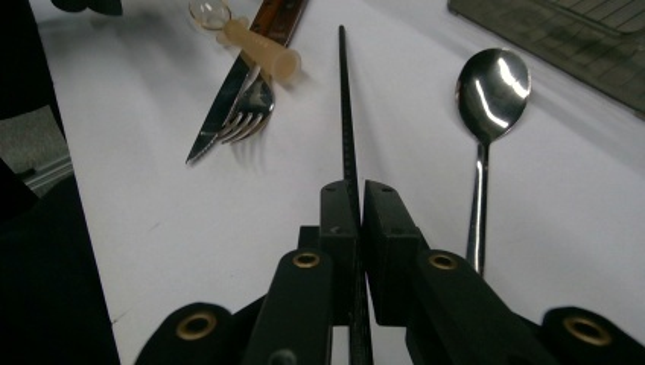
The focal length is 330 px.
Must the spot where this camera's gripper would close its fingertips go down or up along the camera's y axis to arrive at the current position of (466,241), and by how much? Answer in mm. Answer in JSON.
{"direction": "down", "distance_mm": 19}

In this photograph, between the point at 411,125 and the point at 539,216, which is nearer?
the point at 539,216

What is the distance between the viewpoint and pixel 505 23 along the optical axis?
0.199 metres

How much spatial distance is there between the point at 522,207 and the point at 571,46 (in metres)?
0.098

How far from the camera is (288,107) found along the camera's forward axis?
0.201m

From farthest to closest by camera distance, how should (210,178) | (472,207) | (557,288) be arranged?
(210,178) > (472,207) > (557,288)

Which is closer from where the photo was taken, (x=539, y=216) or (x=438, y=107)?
(x=539, y=216)

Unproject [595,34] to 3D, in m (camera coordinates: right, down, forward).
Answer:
(0.135, -0.073, 0.162)

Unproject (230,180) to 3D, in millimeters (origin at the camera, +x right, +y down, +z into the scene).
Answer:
(-49, -1, 176)

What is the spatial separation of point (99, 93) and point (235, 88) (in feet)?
0.344

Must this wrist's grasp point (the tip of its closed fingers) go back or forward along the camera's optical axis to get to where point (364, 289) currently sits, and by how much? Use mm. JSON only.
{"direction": "back", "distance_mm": 28}

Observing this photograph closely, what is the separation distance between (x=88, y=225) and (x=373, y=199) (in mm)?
161

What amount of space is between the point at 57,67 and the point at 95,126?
91mm

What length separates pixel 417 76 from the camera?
200 mm

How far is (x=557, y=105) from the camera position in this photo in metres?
0.175

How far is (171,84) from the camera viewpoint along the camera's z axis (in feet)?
0.749

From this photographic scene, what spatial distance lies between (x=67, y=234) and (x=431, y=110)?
0.259 m

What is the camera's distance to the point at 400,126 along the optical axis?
181mm

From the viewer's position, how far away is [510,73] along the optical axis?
0.168m

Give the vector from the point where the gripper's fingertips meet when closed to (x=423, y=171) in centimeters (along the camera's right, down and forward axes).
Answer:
(4.1, -1.2, 5.1)

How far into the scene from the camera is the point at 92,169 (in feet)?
0.635

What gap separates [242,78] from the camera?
0.215m

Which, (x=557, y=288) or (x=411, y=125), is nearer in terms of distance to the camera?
(x=557, y=288)

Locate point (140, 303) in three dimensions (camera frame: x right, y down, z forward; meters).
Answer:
(-0.081, 0.054, 0.146)

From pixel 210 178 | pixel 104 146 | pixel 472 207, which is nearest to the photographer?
pixel 472 207

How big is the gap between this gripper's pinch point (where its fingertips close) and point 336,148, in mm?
71

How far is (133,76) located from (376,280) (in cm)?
24.0
